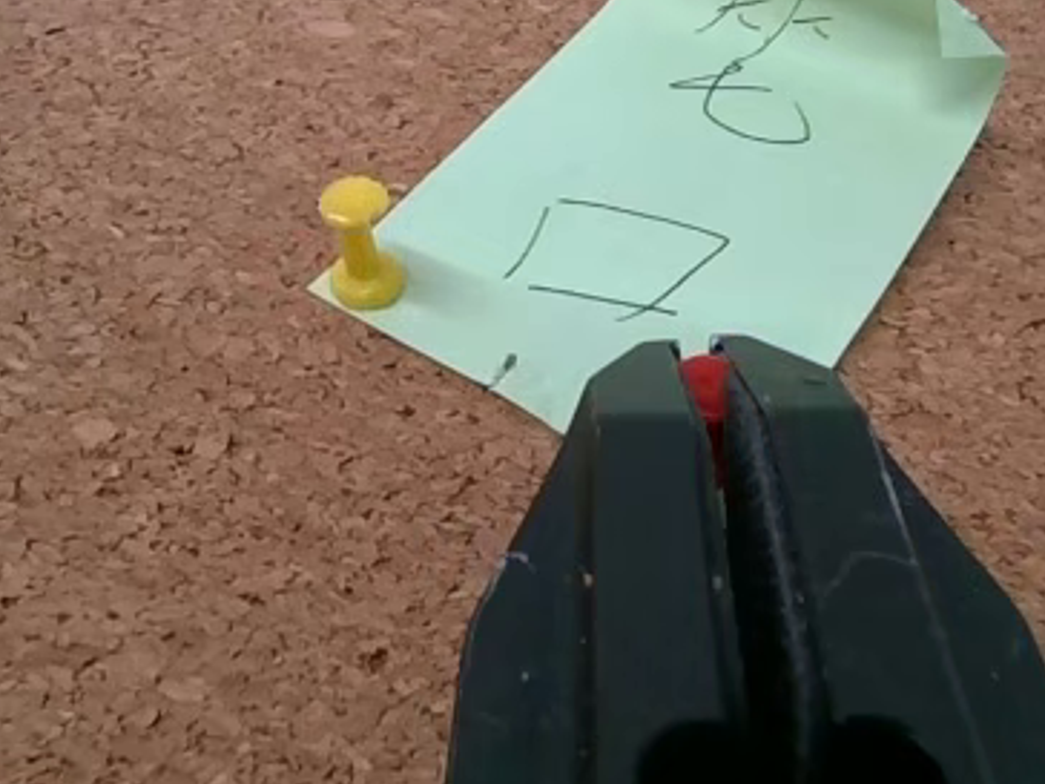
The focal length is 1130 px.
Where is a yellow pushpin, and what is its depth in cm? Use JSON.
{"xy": [360, 239], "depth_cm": 10.9}
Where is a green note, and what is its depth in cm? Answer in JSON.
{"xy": [716, 173], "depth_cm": 12.8}
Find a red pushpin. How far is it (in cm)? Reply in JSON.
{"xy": [696, 377], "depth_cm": 9.3}
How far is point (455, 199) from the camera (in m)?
0.125
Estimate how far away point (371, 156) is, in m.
0.129
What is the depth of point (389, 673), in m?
0.089
